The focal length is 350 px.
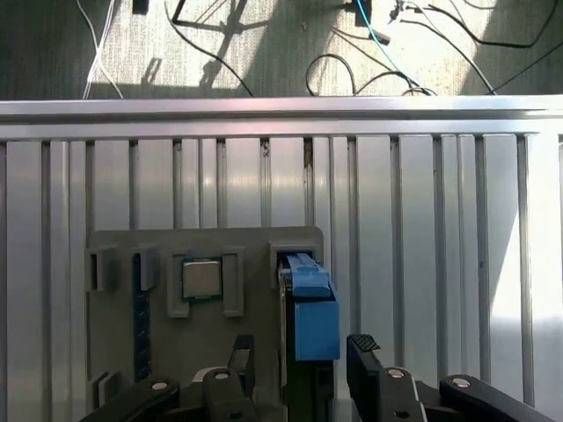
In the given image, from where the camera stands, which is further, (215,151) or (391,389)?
(215,151)

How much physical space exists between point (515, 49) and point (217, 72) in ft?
3.38

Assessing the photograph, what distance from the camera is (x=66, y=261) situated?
1.033ft

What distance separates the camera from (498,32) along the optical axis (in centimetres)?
119.4

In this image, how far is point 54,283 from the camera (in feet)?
1.03

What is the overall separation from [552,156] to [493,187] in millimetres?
64

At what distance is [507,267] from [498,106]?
0.494 ft

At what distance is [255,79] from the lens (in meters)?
1.17

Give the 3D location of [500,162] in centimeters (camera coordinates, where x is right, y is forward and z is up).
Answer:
(20.8, 32.5, 5.0)

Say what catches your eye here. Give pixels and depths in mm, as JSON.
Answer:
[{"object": "grey holder", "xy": [203, 242], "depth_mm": 308}]

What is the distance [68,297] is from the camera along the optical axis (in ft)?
1.03

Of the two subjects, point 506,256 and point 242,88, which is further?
point 242,88

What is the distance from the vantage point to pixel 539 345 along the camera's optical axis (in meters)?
0.32

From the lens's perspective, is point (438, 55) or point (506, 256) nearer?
point (506, 256)

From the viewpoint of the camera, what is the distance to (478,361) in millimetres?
320

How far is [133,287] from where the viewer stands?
28.2 centimetres

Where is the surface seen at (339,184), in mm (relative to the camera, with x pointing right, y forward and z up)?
(56, 322, 28)

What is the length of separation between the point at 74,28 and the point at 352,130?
4.148 feet
